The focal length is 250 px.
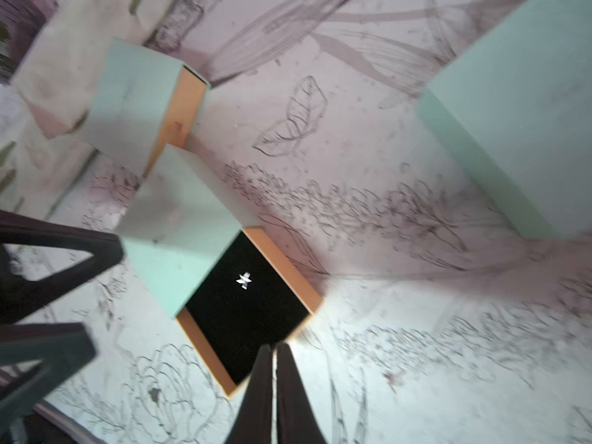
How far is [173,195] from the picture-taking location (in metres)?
0.182

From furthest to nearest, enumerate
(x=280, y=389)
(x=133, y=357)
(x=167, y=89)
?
(x=133, y=357) > (x=167, y=89) > (x=280, y=389)

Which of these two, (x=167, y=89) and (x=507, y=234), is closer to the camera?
(x=507, y=234)

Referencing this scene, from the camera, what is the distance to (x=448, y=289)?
165mm

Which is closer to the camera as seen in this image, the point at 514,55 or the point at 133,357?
the point at 514,55

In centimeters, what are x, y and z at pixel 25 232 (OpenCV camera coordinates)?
(-13.1, 0.5, 10.8)

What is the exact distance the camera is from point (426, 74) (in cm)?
16.7

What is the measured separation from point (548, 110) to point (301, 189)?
0.131 meters

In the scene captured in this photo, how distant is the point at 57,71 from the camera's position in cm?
24.7

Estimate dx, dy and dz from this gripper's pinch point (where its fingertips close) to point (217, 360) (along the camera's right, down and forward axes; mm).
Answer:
(-51, 48, 89)

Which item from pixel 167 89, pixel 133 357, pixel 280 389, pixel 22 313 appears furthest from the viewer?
pixel 133 357

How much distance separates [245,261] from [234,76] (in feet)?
0.478

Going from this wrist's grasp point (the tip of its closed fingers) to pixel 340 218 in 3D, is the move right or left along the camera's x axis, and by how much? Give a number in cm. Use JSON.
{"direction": "right", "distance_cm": 3.9}

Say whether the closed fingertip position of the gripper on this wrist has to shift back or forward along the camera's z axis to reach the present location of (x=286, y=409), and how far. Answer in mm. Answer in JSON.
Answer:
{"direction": "back", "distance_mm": 30}

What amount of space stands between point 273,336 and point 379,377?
7.5cm

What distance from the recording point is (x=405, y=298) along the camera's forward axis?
171mm

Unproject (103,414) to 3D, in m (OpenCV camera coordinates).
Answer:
(-0.206, 0.191, 0.251)

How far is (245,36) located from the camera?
20.3cm

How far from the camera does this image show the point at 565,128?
0.119 meters

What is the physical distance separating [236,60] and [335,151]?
11.5 centimetres

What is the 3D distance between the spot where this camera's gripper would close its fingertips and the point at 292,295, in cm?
7.2

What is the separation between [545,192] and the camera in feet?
0.397

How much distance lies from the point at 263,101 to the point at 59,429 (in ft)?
1.342

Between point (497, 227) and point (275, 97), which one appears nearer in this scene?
point (497, 227)

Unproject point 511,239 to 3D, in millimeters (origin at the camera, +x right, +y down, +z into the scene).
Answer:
(123, 9, 156)

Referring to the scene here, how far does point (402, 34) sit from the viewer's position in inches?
6.75

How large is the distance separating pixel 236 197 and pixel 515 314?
0.632 feet
